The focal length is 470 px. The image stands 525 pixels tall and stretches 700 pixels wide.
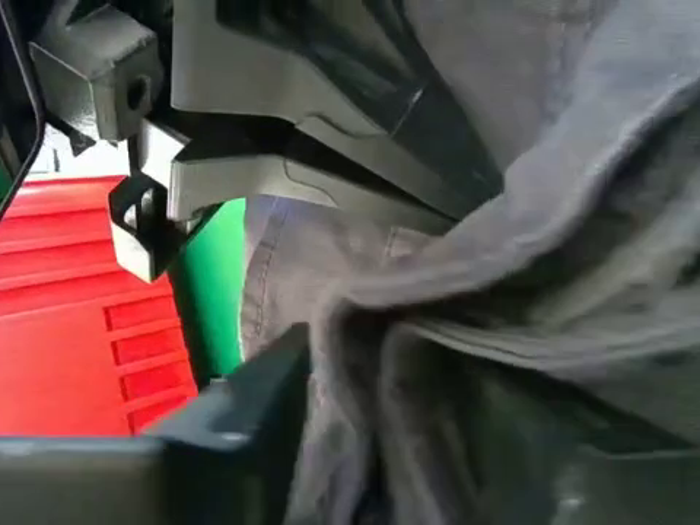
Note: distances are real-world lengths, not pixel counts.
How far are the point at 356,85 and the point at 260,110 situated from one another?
0.81 inches

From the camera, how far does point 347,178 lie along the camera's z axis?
106mm

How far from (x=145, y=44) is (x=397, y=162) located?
0.06m

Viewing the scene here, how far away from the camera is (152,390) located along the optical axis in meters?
0.41

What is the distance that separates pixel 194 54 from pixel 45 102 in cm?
3.8

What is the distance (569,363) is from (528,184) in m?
0.03

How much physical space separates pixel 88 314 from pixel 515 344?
1.348ft

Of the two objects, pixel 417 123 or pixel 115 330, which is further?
pixel 115 330

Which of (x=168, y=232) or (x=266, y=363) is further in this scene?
(x=168, y=232)

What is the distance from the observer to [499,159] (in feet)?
0.31

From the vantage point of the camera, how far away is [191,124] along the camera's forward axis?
103 mm

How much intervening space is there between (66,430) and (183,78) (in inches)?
14.75

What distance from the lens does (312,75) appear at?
89 millimetres

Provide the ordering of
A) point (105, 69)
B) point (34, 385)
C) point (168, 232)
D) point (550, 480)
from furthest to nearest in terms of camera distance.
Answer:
point (34, 385), point (168, 232), point (105, 69), point (550, 480)

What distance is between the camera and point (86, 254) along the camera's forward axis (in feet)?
1.38

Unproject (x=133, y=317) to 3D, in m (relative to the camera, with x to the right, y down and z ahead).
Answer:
(-0.199, 0.050, 0.422)

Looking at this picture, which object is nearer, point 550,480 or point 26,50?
point 550,480

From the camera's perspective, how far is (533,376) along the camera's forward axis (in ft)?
0.26

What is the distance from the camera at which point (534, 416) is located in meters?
0.07

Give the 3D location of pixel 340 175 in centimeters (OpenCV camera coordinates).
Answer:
(-0.2, -1.9, 10.6)

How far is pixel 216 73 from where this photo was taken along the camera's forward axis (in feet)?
0.29

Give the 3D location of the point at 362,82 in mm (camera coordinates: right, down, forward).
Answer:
(2, -34, 89)

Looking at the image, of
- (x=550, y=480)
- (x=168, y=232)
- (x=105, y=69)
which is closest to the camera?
(x=550, y=480)
